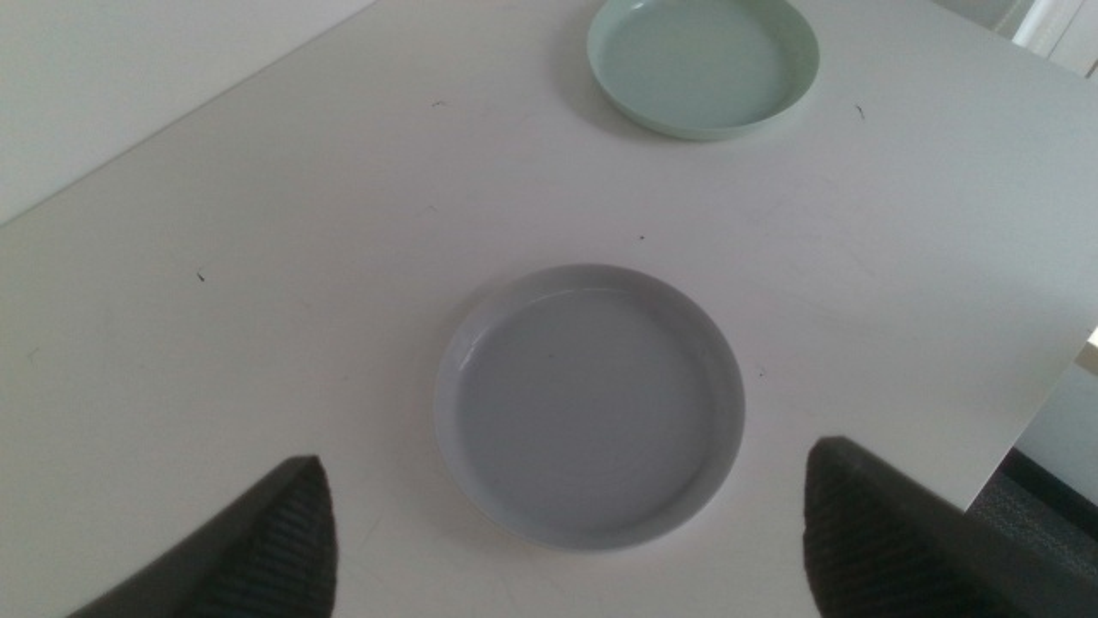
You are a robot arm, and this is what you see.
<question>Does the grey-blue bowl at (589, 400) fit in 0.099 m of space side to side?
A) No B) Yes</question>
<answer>A)</answer>
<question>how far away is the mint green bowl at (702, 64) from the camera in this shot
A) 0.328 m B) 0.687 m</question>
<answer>B)</answer>
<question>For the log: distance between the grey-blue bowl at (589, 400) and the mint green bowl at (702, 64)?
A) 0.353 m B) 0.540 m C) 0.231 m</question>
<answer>A)</answer>
